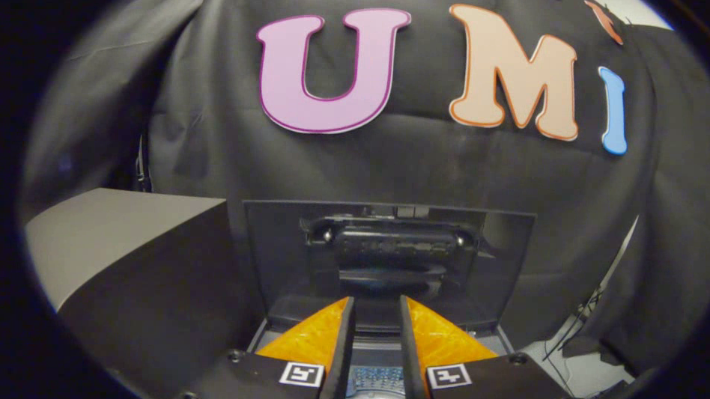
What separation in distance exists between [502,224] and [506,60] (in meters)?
0.35

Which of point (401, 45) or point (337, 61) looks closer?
point (401, 45)

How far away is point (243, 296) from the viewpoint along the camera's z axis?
288 millimetres

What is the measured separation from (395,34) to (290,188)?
0.39 meters

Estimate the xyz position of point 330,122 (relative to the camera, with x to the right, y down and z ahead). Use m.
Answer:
(-0.047, -0.159, 0.424)

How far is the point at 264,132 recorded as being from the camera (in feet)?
1.50

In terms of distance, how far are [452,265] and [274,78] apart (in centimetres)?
47.9

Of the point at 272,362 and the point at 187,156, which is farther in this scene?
the point at 187,156

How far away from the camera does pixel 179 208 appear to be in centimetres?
22.5

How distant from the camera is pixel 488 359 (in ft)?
0.20

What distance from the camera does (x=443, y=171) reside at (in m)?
0.42

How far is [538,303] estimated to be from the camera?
50.7cm

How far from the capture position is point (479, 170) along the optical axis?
1.356ft

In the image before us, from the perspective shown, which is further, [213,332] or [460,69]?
[460,69]

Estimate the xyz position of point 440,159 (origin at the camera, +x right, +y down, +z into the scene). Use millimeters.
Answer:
(151, -85, 416)

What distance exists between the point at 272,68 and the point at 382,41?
0.22 m

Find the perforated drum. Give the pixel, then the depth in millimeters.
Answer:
[376, 380], 226 millimeters

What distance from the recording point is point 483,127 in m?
0.38
